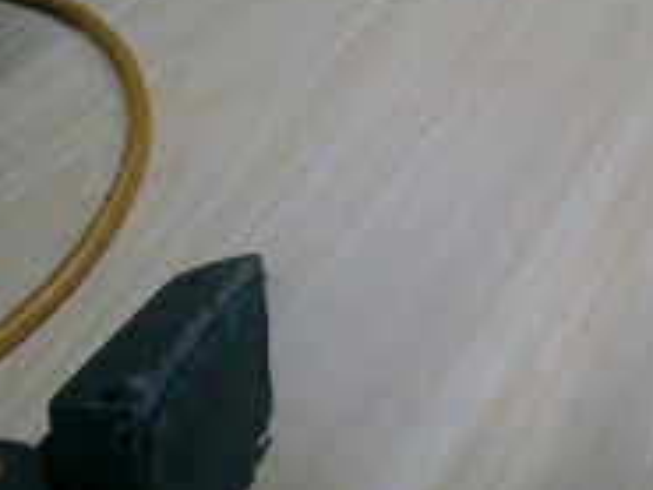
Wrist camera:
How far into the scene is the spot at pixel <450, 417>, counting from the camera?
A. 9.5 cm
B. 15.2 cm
B
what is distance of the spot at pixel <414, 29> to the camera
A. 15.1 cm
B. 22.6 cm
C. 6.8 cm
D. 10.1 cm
B
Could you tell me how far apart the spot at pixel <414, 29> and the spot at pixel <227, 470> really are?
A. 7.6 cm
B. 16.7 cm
B
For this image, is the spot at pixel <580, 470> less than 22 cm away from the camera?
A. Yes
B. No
A
